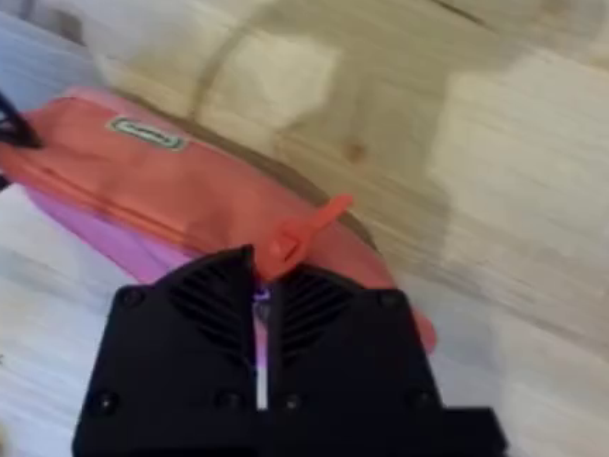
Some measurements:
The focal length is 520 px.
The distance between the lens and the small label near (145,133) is 24 cm.
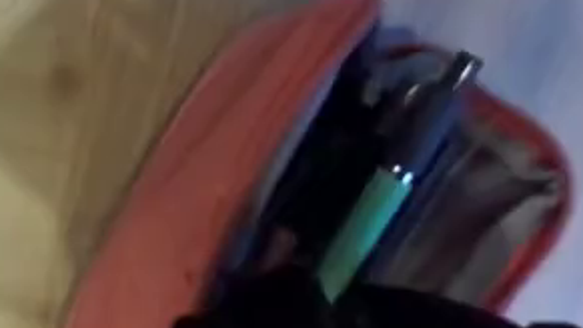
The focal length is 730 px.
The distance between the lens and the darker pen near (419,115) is 21 cm.
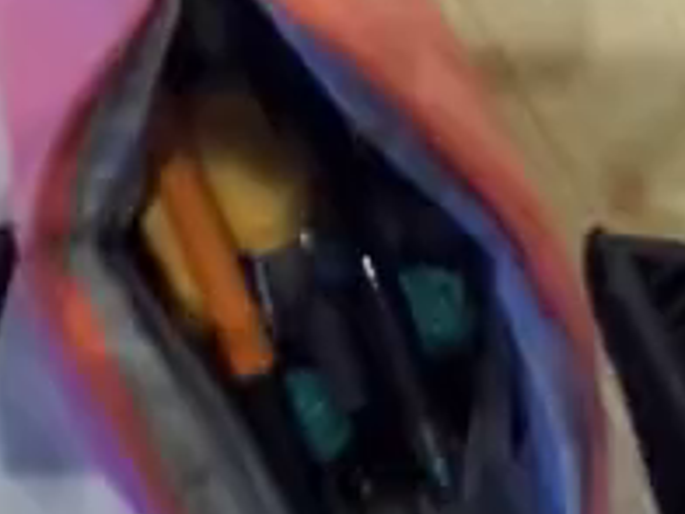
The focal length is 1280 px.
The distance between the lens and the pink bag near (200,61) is 27 cm.
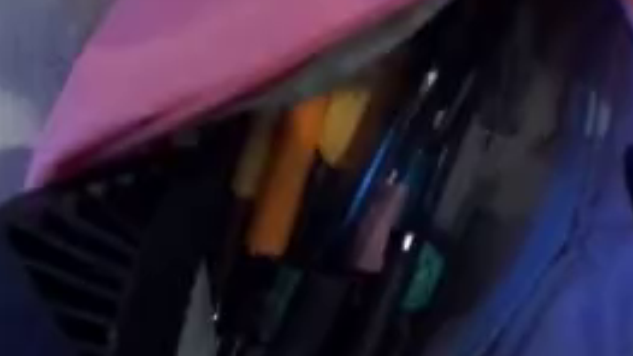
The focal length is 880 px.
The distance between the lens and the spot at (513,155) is 22 cm.
